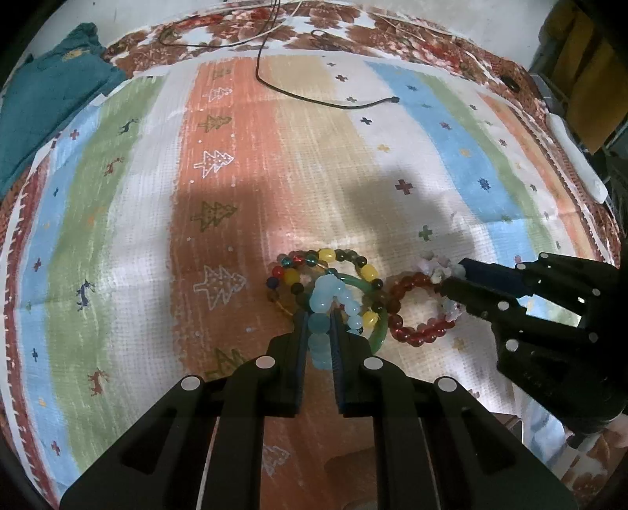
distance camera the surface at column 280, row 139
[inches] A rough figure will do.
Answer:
Looks like 9 in.
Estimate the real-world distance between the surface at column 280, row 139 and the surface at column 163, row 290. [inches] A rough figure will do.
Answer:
About 7 in apart.
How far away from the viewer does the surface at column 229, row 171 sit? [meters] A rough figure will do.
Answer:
Close to 0.21 m.
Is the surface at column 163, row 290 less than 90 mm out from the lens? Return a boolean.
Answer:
false
